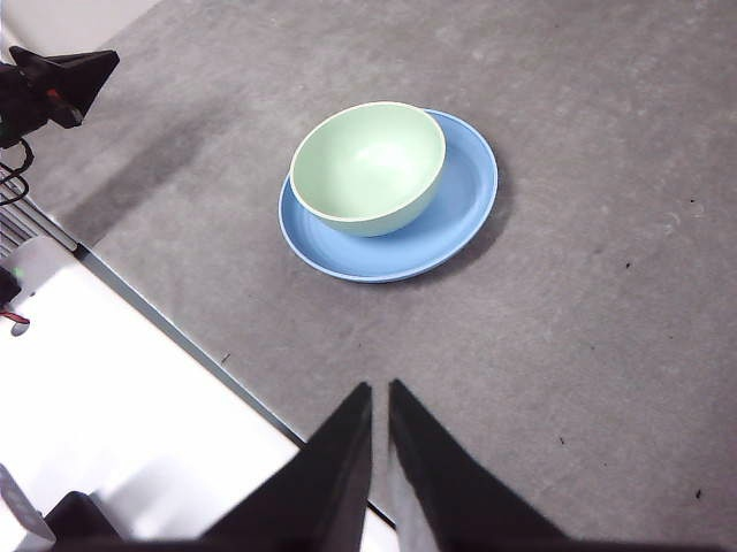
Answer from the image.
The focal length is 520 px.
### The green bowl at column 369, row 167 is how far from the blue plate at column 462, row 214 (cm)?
about 10.3 centimeters

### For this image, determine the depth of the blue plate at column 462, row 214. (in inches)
about 17.8 inches

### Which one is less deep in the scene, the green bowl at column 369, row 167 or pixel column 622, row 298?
pixel column 622, row 298

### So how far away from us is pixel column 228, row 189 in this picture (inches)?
about 21.2 inches

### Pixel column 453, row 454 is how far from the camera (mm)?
about 87 millimeters

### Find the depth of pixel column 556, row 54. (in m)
about 0.545 meters

